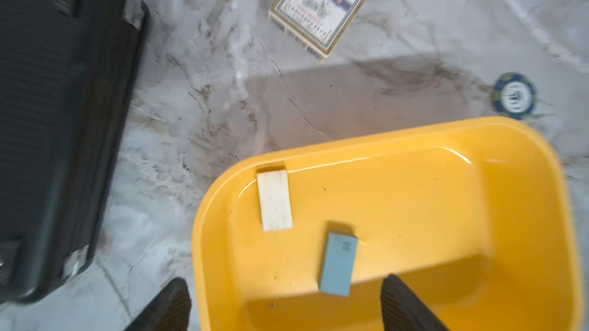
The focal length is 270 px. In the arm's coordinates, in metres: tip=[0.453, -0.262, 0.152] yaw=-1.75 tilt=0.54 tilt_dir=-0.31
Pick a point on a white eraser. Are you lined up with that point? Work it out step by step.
White eraser: pixel (274, 200)
Where the gripper would land: (273, 213)
Offset right in the picture ≈ -0.001 m
Offset up in the picture ≈ 0.009 m
Picture right, in the arm's axes = (cos(yaw), sin(yaw)) = (cos(-1.75), sin(-1.75)) = (-0.178, -0.984)
Picture up, in the arm's axes = (-sin(yaw), cos(yaw)) = (0.984, -0.178)
Move = offset right * picture right + offset up * picture up = -0.001 * (-0.178, -0.984) + 0.009 * (0.984, -0.178) = (0.009, -0.001) m
New position = tip + move = (0.453, -0.262) + (0.009, -0.001) = (0.462, -0.263) m
Length of the move = sqrt(0.009^2 + (-0.001)^2) = 0.009 m
Lined up (within 0.02 m)? 0.009 < 0.02, so yes
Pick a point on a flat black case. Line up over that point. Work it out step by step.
Flat black case: pixel (7, 102)
Where the gripper would land: (273, 213)
Offset right in the picture ≈ -0.158 m
Offset up in the picture ≈ 0.072 m
Picture right, in the arm's axes = (cos(yaw), sin(yaw)) = (cos(-1.75), sin(-1.75)) = (-0.178, -0.984)
Picture up, in the arm's axes = (-sin(yaw), cos(yaw)) = (0.984, -0.178)
Move = offset right * picture right + offset up * picture up = -0.158 * (-0.178, -0.984) + 0.072 * (0.984, -0.178) = (0.099, 0.143) m
New position = tip + move = (0.453, -0.262) + (0.099, 0.143) = (0.552, -0.119) m
Length of the move = sqrt(0.099^2 + 0.143^2) = 0.174 m
Lined up before moving (within 0.02 m)? 0.174 >= 0.02, so no
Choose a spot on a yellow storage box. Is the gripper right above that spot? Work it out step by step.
Yellow storage box: pixel (426, 220)
Where the gripper would land: (273, 213)
Offset right in the picture ≈ 0.130 m
Offset up in the picture ≈ -0.009 m
Picture right, in the arm's axes = (cos(yaw), sin(yaw)) = (cos(-1.75), sin(-1.75)) = (-0.178, -0.984)
Picture up, in the arm's axes = (-sin(yaw), cos(yaw)) = (0.984, -0.178)
Move = offset right * picture right + offset up * picture up = 0.130 * (-0.178, -0.984) + (-0.009) * (0.984, -0.178) = (-0.032, -0.126) m
New position = tip + move = (0.453, -0.262) + (-0.032, -0.126) = (0.421, -0.388) m
Length of the move = sqrt((-0.032)^2 + (-0.126)^2) = 0.130 m
Lined up (within 0.02 m)? 0.130 >= 0.02, so no
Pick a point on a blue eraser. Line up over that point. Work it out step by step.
Blue eraser: pixel (339, 263)
Where the gripper would land: (273, 213)
Offset right in the picture ≈ 0.051 m
Offset up in the picture ≈ -0.037 m
Picture right, in the arm's axes = (cos(yaw), sin(yaw)) = (cos(-1.75), sin(-1.75)) = (-0.178, -0.984)
Picture up, in the arm's axes = (-sin(yaw), cos(yaw)) = (0.984, -0.178)
Move = offset right * picture right + offset up * picture up = 0.051 * (-0.178, -0.984) + (-0.037) * (0.984, -0.178) = (-0.045, -0.044) m
New position = tip + move = (0.453, -0.262) + (-0.045, -0.044) = (0.408, -0.306) m
Length of the move = sqrt((-0.045)^2 + (-0.044)^2) = 0.063 m
Lined up before moving (within 0.02 m)? 0.063 >= 0.02, so no
